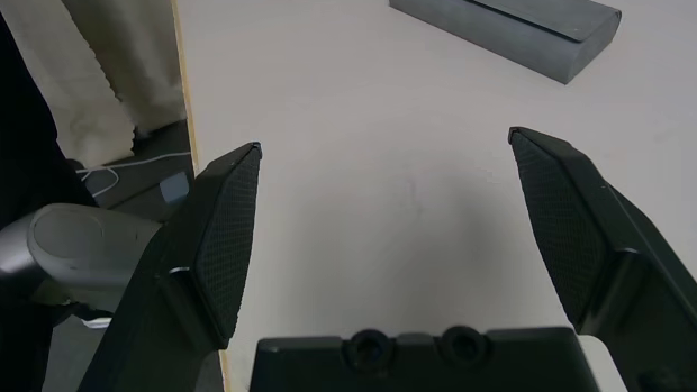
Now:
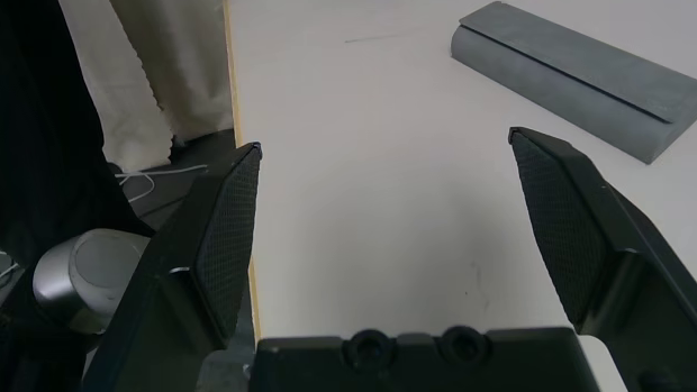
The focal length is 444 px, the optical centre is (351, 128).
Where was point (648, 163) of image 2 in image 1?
[565, 83]
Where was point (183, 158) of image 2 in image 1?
[147, 149]
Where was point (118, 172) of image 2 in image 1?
[79, 168]
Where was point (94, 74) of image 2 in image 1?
[46, 68]
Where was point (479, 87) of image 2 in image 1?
[415, 30]
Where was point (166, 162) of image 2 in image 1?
[130, 154]
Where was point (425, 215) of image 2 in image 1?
[365, 144]
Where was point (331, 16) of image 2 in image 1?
out of view
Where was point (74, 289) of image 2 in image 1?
[35, 261]
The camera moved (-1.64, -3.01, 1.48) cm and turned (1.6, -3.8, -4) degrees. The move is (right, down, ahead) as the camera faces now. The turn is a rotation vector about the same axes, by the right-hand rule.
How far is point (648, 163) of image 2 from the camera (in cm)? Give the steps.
Same point in image 1: (565, 83)
Lens distortion: small
Without the rotation = (565, 83) rotated by (-1.6, 3.8, 4) degrees = (604, 111)
Shift in y = 111 − 163 = -52 px
Pixels from centre = 111 − 128 = -17 px
Depth = (focal length × move down − pixels from centre × move ahead) / shift = (444 × (-3.01) − (-17) × 1.48) / (-52) = (-1336.44 − (-25.16)) / (-52) = -1311.28 / (-52) = 25.2 cm
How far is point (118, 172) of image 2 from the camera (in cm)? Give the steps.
Same point in image 1: (79, 168)
Lens distortion: small
Without the rotation = (79, 168) rotated by (-1.6, 3.8, 4) degrees = (115, 161)
Shift in y = 161 − 172 = -11 px
Pixels from centre = 161 − 128 = 33 px
Depth = (focal length × move down − pixels from centre × move ahead) / shift = (444 × (-3.01) − 33 × 1.48) / (-11) = (-1336.44 − 48.84) / (-11) = -1385.28 / (-11) = 125.9 cm
